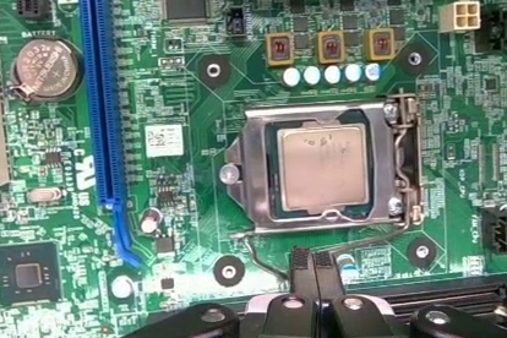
Picture a shutter sliding up over the image from the bottom. Which gets covered first: the cpu or the round coin battery at (42, 69)?
Options: the cpu | the round coin battery
-> the cpu
Told to pick the object farther left in the photo, which should the robot choose: the cpu or the round coin battery at (42, 69)?
Options: the round coin battery | the cpu
-> the round coin battery
Using top-left origin pixel coordinates, which of the round coin battery at (42, 69) or the cpu has the minimum vertical coordinate?
Options: the round coin battery | the cpu
-> the round coin battery
With the origin at the round coin battery at (42, 69) and x increasing to the right in the image, is the cpu's x coordinate negative or positive?
Options: negative | positive
-> positive
